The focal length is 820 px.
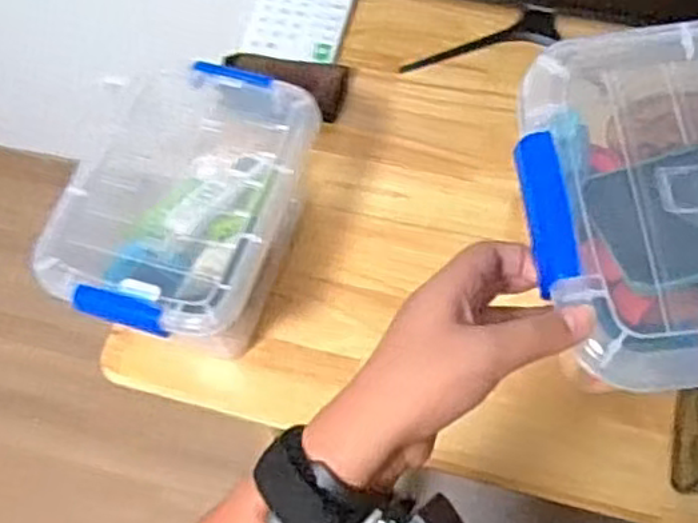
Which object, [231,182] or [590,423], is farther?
[231,182]

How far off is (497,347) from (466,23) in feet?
2.500

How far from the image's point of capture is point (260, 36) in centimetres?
105.4

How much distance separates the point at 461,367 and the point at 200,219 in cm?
54.0

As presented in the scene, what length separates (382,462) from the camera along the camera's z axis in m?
0.363

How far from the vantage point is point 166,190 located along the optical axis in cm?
87.4

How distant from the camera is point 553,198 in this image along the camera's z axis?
430 millimetres

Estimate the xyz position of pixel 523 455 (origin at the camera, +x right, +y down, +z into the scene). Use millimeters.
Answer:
(170, 188, 798)

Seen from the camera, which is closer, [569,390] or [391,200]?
[569,390]

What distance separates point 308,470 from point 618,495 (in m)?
0.513

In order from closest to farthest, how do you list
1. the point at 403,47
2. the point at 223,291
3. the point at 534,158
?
the point at 534,158
the point at 223,291
the point at 403,47

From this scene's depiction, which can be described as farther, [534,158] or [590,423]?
[590,423]

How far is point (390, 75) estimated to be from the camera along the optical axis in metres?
1.025

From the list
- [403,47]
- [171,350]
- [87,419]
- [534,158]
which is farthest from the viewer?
[87,419]

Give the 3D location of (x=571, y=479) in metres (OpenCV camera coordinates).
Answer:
(0.213, 0.209, 0.786)

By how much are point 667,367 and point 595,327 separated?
5.3cm

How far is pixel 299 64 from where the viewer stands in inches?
39.50

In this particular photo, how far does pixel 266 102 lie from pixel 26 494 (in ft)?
4.577

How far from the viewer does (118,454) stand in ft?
6.076

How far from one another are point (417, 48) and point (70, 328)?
3.675 feet

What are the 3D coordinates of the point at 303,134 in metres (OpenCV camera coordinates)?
(-0.044, -0.125, 0.803)

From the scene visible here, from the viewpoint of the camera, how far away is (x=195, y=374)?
878 mm

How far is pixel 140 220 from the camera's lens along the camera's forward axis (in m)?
0.850
